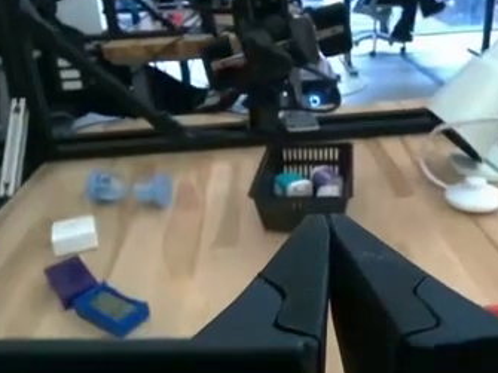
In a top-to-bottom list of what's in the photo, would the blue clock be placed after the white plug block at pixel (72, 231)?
Yes

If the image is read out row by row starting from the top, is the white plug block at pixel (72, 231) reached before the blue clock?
Yes

